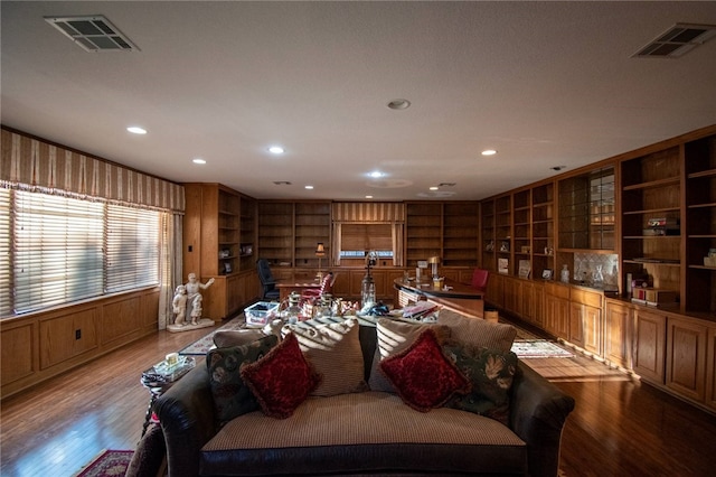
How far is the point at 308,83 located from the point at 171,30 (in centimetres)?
78

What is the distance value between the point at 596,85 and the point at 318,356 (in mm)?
2583

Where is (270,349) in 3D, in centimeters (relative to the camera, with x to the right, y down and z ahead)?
(-59, 74, 219)

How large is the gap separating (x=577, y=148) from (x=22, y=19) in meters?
4.49

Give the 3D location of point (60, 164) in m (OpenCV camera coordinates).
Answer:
(-3.19, -0.80, 3.52)

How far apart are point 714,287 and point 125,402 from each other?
5822 millimetres

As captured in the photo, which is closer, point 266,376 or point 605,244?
point 266,376

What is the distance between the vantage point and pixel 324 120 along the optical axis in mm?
2754

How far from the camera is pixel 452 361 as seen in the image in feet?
7.09

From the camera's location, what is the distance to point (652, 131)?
10.1 feet

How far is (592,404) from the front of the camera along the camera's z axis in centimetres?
305

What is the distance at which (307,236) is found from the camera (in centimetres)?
860

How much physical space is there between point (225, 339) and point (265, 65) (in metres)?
1.76

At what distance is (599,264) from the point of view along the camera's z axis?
4.75 meters

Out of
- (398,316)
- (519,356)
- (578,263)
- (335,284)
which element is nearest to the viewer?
(398,316)

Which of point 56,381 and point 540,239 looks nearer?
point 56,381

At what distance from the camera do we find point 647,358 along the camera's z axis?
3.48m

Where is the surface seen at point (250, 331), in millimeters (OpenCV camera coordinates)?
(-786, 680, 2391)

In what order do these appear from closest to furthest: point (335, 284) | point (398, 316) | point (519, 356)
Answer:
point (398, 316) < point (519, 356) < point (335, 284)

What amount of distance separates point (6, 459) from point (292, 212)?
6.56 metres

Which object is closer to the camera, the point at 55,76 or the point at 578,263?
the point at 55,76

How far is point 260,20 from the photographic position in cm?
152

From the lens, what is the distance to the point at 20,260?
10.9 ft
